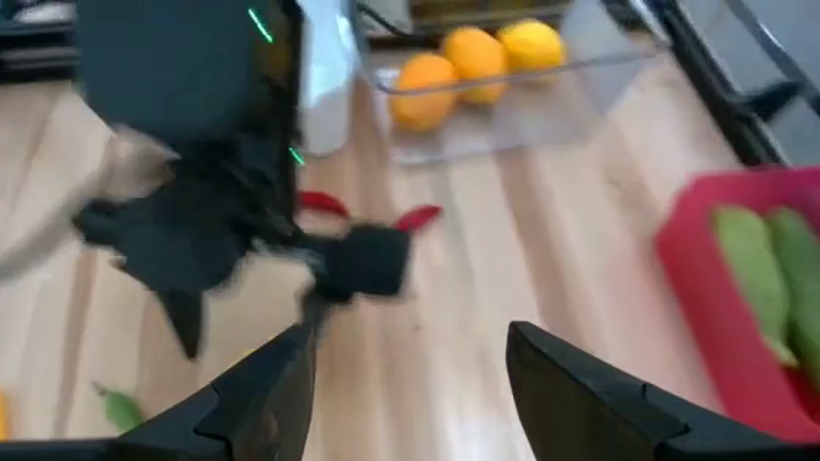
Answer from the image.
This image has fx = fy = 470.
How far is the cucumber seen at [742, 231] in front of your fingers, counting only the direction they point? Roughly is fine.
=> 239 mm
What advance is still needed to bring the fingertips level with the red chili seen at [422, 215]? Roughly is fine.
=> 295 mm
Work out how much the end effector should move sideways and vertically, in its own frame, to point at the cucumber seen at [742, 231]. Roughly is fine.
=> 267 mm to the right, then 43 mm down
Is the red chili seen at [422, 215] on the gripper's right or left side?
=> right
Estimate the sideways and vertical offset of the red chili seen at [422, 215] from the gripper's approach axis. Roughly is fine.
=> 35 mm to the right, then 45 mm down
